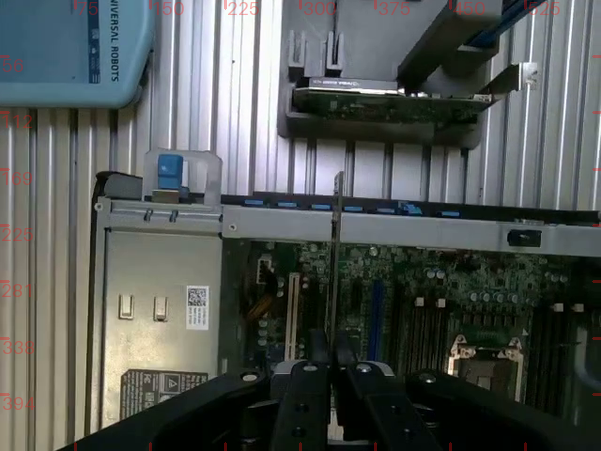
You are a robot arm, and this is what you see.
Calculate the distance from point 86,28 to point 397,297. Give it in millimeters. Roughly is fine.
Close to 382 millimetres.
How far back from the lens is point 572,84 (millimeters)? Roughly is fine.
Close to 380 millimetres.
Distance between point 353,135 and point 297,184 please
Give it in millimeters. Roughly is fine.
Best guess: 74 millimetres.
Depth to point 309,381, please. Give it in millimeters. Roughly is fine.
Roughly 102 millimetres.
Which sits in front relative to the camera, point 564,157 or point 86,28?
Point 86,28 is nearer.
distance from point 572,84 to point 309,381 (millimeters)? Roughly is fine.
About 440 millimetres apart.
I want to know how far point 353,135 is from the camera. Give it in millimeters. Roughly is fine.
The camera is 368 millimetres from point 353,135.
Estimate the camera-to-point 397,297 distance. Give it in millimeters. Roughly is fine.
I'd say 361 millimetres.
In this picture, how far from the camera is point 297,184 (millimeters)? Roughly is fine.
Depth: 376 millimetres.
